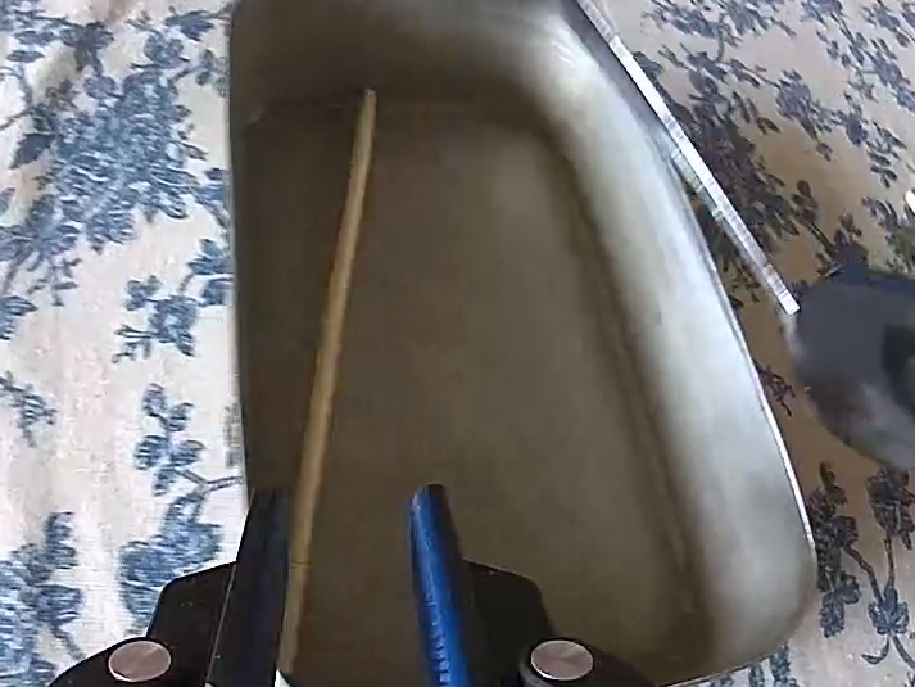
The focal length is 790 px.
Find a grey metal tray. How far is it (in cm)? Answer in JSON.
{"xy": [675, 262], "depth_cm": 20.3}
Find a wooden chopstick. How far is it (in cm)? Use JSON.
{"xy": [335, 325], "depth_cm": 22.7}
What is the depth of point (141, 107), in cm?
26.7
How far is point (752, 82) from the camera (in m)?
0.329
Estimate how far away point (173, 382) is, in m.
0.213
